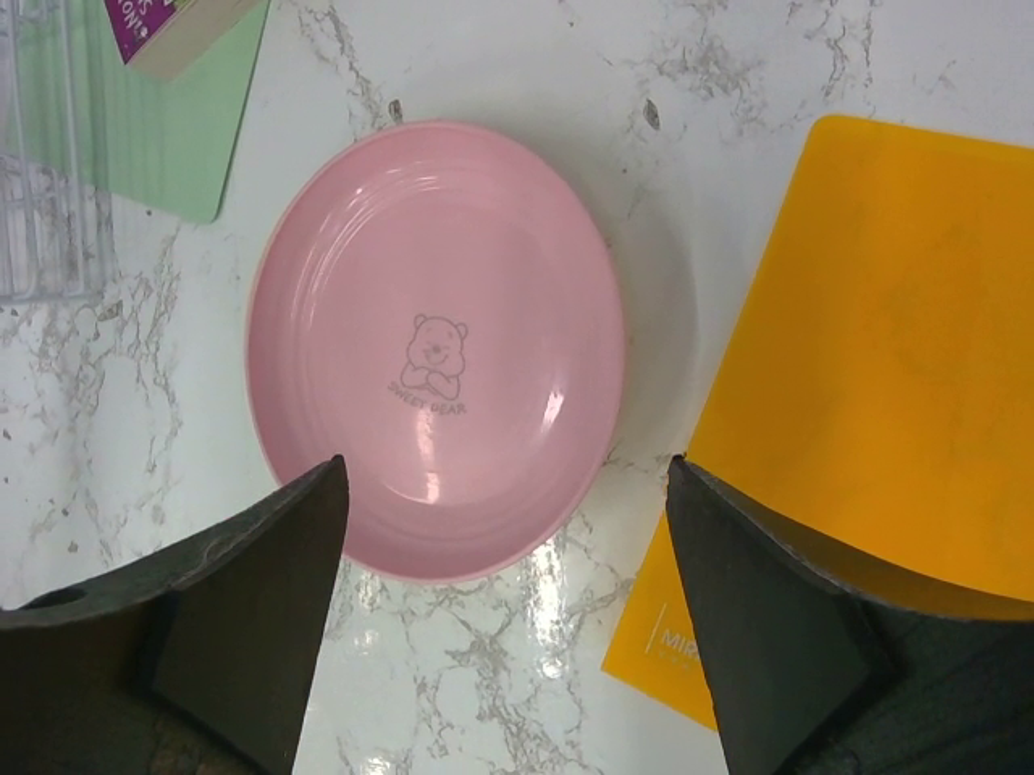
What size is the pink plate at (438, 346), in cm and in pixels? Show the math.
Physical size ≈ 19.4 cm
Opposite edges: (436, 123), (436, 580)
Apparent size = 580 - 123 = 457 px
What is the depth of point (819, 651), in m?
0.075
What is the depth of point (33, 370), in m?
0.441
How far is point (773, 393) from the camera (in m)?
0.246
